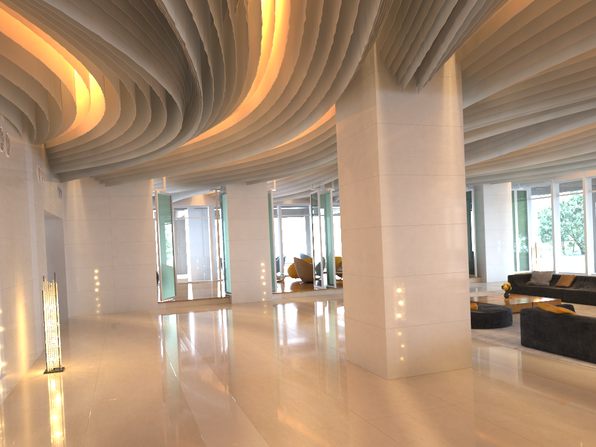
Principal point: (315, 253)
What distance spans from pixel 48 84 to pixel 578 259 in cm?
1708

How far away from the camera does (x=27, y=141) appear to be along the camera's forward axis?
8725 millimetres

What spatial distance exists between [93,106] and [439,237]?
21.2 ft

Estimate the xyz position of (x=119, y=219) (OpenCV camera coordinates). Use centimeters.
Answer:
(-549, -94, 1445)

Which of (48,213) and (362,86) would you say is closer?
(362,86)

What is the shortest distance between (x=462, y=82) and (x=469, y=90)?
139 millimetres

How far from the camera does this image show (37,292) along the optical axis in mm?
8919

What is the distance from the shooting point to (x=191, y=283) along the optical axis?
2170 centimetres

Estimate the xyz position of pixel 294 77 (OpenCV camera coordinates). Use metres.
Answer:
(-0.29, -2.39, 7.04)

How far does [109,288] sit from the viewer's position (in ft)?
47.1

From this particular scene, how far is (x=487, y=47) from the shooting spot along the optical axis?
597 cm

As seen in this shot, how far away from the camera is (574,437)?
4.31m

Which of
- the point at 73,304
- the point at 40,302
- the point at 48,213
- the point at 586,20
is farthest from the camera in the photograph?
the point at 73,304

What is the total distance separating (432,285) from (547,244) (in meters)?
14.6

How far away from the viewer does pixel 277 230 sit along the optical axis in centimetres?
2374

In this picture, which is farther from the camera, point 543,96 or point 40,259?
point 40,259

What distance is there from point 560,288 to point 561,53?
333 inches

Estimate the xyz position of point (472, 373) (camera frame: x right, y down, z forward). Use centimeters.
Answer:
(195, 150, 644)

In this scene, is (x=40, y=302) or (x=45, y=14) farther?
(x=40, y=302)

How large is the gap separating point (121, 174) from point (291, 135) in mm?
6548

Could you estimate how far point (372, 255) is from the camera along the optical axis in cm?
651

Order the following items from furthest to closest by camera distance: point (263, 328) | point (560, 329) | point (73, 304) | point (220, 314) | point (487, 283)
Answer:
point (487, 283) > point (73, 304) > point (220, 314) > point (263, 328) > point (560, 329)

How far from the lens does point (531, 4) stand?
16.8 feet
